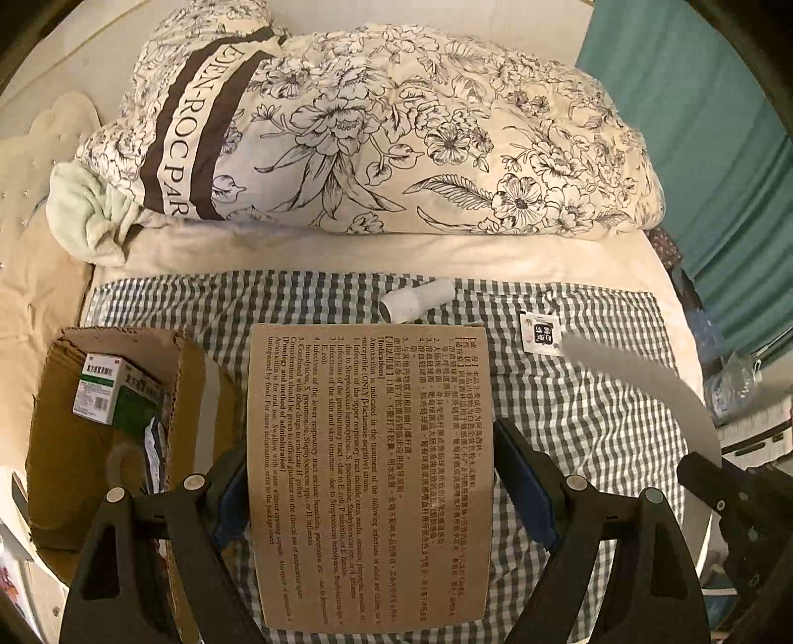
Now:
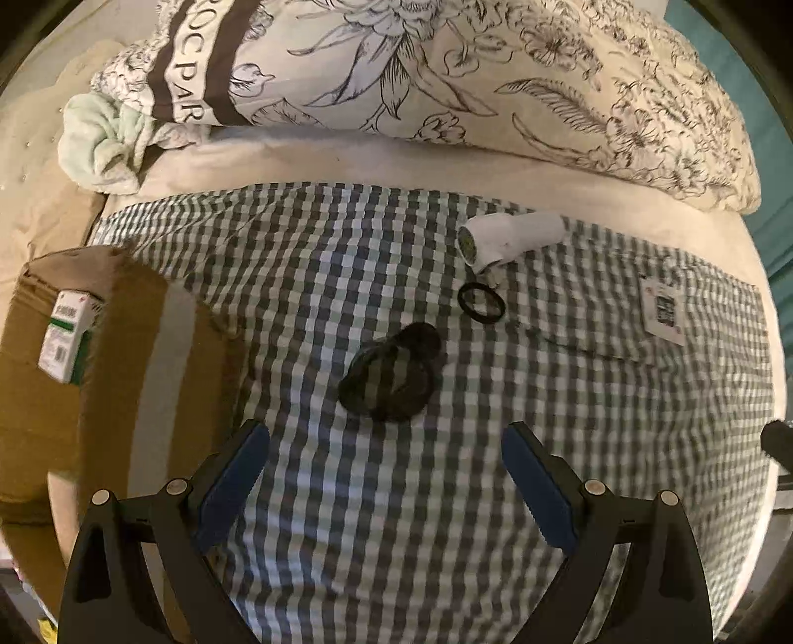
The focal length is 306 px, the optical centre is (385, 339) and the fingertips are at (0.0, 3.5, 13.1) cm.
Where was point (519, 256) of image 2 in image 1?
[423, 315]
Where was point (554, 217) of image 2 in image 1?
[447, 283]
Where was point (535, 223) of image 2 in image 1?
[431, 290]
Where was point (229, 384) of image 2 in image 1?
[237, 420]
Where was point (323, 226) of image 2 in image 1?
[287, 305]
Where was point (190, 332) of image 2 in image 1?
[218, 383]
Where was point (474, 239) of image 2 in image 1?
[388, 309]
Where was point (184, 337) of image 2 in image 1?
[216, 386]
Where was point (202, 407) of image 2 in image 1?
[225, 432]
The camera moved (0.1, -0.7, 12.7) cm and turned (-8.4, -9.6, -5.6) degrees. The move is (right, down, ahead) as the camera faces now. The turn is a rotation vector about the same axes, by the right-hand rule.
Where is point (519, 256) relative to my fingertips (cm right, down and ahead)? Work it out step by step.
Same point in image 1: (423, 315)
Lens distortion: too large to triangulate
Depth by eye ≈ 24.4 cm
Right of the camera ≈ 11.8 cm
Down from the camera ≈ -7.3 cm
From the fingertips = (right, down, depth) − fingertips = (11.8, -7.3, 24.4) − (0.0, 3.5, 13.1) = (11.8, -10.8, 11.3) cm
If I closed now, would that point be between the fingertips? no
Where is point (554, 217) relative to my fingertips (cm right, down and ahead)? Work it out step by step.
Same point in image 1: (447, 283)
Lens distortion: too large to triangulate
Depth by eye ≈ 22.8 cm
Right of the camera ≈ 15.1 cm
Down from the camera ≈ -10.9 cm
From the fingertips = (right, down, depth) − fingertips = (15.1, -10.9, 22.8) − (0.0, 3.5, 13.1) = (15.1, -14.4, 9.7) cm
If I closed now, would that point be between the fingertips? no
